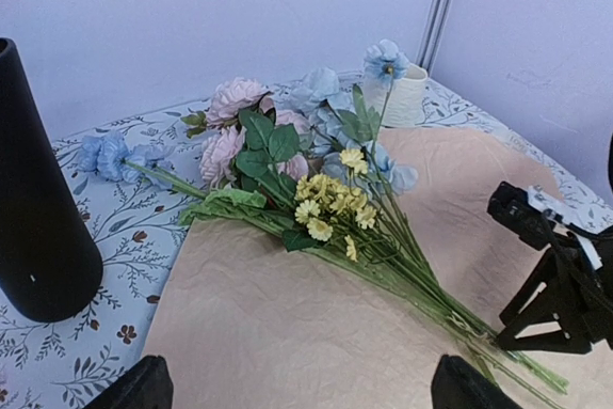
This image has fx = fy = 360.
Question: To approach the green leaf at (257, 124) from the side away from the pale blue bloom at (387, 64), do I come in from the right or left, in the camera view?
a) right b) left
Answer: b

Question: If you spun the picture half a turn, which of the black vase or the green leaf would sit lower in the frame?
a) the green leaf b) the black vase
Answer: a

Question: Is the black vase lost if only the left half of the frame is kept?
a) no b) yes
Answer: a

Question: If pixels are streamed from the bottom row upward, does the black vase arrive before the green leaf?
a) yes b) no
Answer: a

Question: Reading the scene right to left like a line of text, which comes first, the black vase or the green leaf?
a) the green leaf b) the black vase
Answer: a

